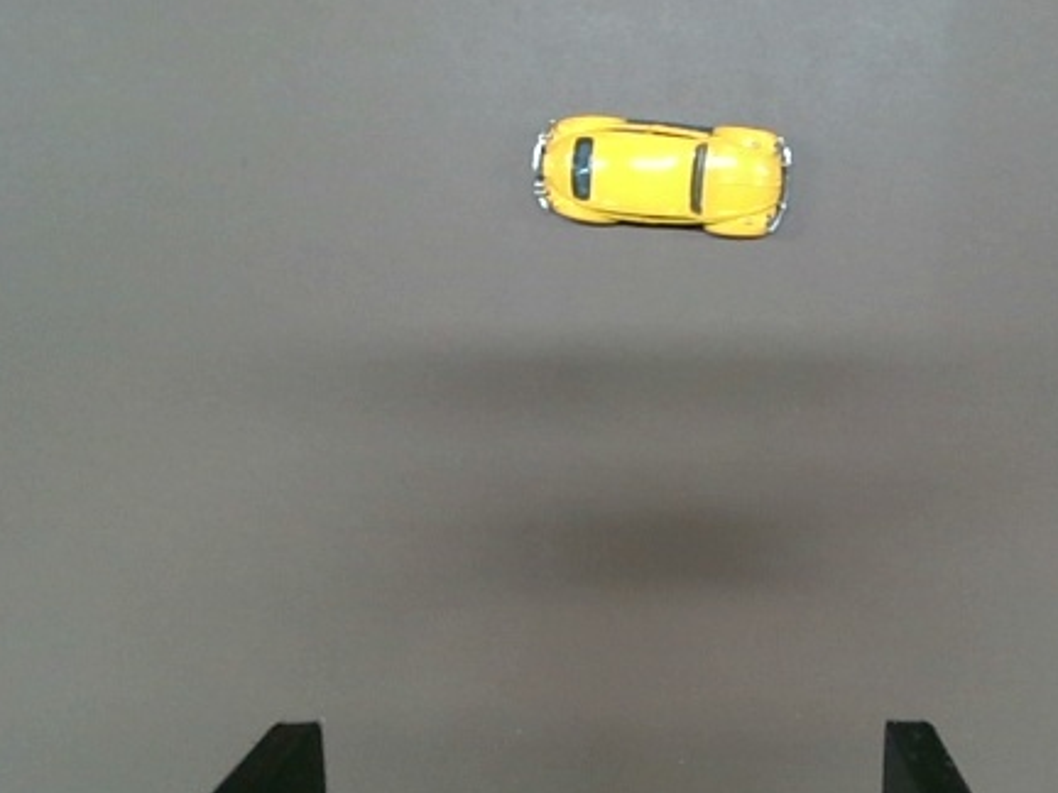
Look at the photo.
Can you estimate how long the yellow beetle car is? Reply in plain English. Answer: The true length of the yellow beetle car, not its pixel size, is 110 mm.
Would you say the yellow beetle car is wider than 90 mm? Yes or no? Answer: No.
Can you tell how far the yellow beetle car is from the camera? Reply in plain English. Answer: The picture puts the yellow beetle car at a depth of 402 mm.
